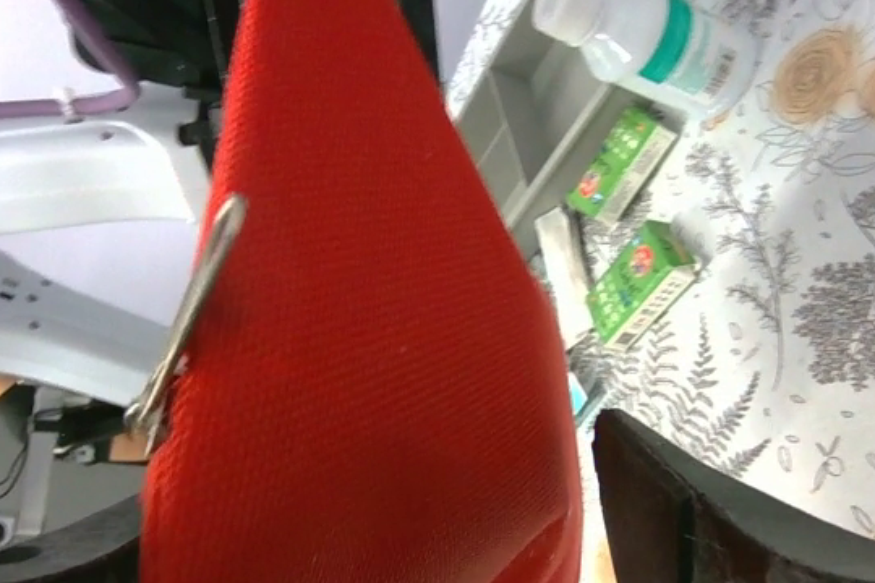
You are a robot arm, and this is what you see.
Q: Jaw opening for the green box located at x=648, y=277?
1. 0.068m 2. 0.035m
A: 2
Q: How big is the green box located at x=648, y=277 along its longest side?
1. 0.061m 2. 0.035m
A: 1
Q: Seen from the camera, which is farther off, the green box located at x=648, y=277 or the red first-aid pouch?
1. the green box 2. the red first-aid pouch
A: 1
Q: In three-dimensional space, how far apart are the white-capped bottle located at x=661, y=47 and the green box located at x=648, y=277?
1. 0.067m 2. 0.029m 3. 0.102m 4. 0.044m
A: 3
